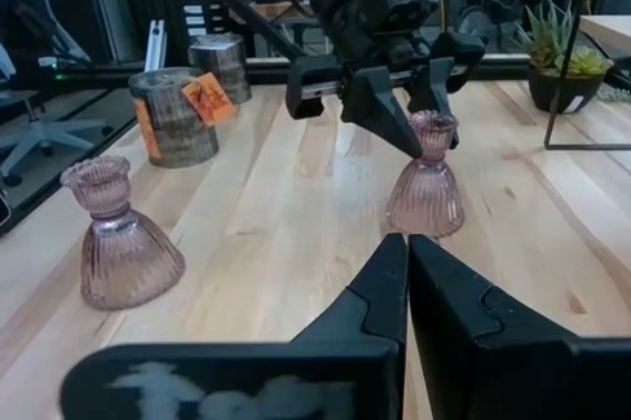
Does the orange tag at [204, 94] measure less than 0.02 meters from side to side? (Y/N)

N

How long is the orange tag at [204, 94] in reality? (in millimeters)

About 48 millimeters

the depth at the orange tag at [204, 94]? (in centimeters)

About 44 centimeters

